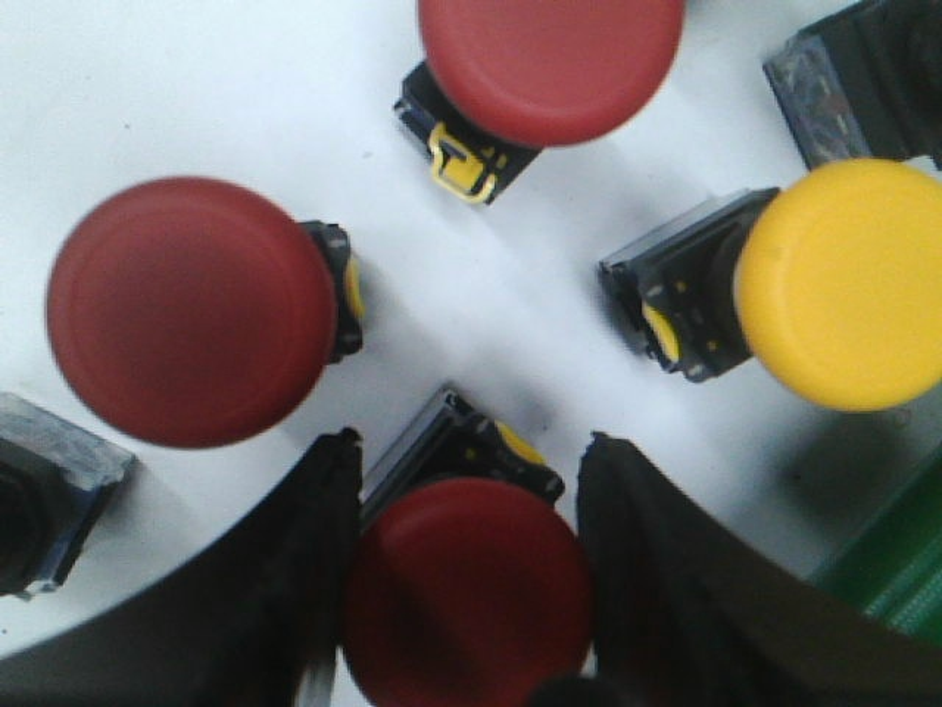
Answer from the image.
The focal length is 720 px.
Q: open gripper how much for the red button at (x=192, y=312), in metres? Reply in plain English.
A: The span of the red button at (x=192, y=312) from edge to edge is 0.038 metres.
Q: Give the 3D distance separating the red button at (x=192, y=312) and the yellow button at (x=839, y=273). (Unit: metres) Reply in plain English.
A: Between the red button at (x=192, y=312) and the yellow button at (x=839, y=273), the distance is 0.094 metres.
